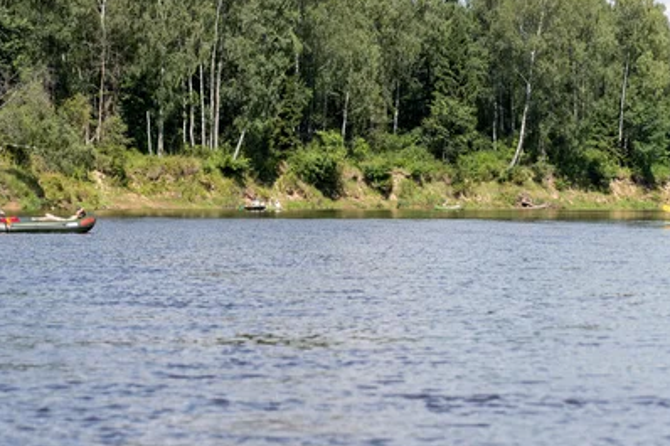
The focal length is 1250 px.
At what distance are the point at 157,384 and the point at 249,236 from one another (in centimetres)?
5133

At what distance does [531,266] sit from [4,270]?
23.6 meters

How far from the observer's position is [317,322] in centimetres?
3709

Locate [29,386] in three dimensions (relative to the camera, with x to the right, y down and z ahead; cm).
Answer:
(-645, 345, 2654)

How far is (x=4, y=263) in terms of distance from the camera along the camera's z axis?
5736cm

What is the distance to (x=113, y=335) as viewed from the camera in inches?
1343

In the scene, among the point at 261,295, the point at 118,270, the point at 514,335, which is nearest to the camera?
the point at 514,335

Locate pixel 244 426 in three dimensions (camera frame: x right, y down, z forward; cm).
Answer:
(-164, 371, 2282)

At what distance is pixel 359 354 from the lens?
3103 centimetres

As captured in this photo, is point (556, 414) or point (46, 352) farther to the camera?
point (46, 352)

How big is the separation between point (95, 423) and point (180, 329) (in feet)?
41.1

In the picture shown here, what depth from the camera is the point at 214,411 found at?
79.1 feet

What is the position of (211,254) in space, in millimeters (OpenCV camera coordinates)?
(-6205, 1605, 62775)

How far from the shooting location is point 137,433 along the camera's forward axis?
876 inches

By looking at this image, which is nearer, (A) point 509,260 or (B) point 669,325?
(B) point 669,325

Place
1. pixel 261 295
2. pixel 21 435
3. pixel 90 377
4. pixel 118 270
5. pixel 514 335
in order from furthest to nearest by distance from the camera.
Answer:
pixel 118 270
pixel 261 295
pixel 514 335
pixel 90 377
pixel 21 435

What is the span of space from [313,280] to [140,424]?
27.8 m

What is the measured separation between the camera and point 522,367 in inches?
1146

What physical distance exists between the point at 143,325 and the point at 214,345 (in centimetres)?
453

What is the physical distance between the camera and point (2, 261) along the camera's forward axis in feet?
191

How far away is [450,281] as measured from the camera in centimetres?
5019

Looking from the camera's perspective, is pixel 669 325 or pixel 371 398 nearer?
pixel 371 398

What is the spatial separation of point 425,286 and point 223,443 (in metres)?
27.1
